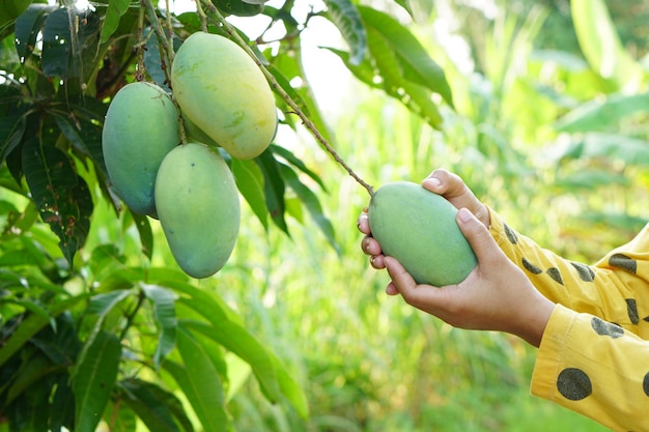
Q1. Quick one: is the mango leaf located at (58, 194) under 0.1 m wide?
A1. yes

